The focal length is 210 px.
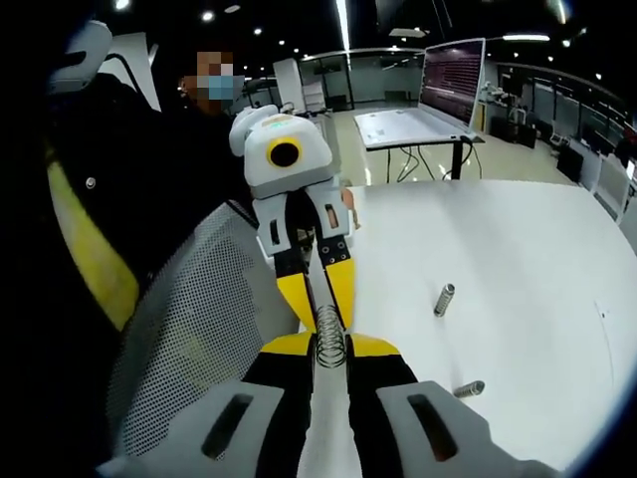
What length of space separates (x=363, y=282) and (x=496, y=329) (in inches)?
8.50

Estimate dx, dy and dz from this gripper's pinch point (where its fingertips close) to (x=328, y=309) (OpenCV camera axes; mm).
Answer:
(-2, -14, 22)

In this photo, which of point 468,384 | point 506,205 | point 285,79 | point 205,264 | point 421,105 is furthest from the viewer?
point 285,79

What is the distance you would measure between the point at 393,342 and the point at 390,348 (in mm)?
174

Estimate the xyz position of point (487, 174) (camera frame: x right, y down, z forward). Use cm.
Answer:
(199.3, -84.9, 195.7)

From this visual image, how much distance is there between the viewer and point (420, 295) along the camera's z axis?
0.28 meters

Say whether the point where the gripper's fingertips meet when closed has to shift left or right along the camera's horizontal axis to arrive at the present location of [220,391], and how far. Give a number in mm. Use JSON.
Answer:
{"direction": "left", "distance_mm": 39}

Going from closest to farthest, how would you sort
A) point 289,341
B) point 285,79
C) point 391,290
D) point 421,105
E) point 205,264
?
point 289,341
point 205,264
point 391,290
point 421,105
point 285,79

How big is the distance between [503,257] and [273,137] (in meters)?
0.39

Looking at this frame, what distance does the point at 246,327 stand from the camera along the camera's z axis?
0.23 meters

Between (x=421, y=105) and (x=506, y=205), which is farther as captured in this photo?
(x=421, y=105)

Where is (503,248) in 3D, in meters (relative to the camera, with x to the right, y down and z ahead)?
(0.329, 0.010, 0.291)

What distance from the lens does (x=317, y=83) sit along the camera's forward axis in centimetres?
440.4

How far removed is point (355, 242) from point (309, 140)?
25.2 centimetres

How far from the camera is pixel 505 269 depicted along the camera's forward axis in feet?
0.85

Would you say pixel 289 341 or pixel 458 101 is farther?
pixel 458 101

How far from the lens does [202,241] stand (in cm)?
21.7

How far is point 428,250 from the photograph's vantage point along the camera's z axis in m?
0.33

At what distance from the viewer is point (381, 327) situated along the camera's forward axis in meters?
0.25

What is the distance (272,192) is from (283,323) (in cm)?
18.6

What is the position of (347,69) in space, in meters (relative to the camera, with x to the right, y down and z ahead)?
(0.540, -4.420, 3.993)

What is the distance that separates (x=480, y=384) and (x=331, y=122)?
7.604 feet

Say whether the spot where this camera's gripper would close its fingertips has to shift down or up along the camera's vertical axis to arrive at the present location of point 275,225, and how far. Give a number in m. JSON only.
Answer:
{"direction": "up", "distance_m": 0.077}

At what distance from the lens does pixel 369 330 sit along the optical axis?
0.831 ft

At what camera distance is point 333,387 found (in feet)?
0.67

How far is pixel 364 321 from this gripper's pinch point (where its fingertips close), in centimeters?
15.3
